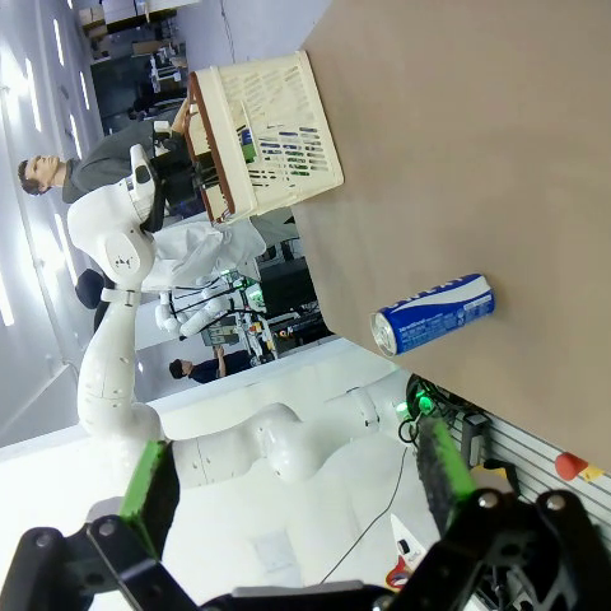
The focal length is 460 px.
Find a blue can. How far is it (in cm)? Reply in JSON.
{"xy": [439, 311], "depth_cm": 46.2}
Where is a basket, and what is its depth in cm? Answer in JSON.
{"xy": [256, 111], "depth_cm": 70.2}
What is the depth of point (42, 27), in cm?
469.9
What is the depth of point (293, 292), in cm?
345.0
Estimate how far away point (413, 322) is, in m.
0.454
